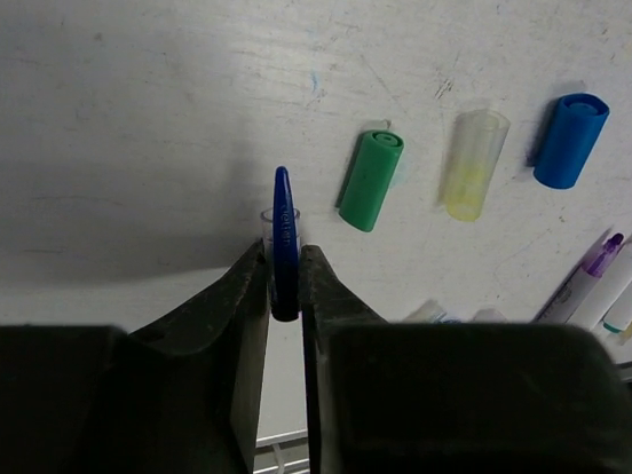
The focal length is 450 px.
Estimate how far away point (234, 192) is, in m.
0.131
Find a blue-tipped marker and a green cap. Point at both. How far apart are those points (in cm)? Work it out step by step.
Blue-tipped marker: pixel (285, 255), depth ≈ 12.7 cm
Green cap: pixel (380, 148), depth ≈ 12.9 cm
Gap across the image ≈ 4.1 cm
Depth gap = 12.9 - 12.7 = 0.2 cm
Distance = √(gap across the image² + depth gap²) = √(4.1² + 0.2²) = 4.1 cm
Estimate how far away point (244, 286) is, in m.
0.103
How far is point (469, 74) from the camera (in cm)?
13.3
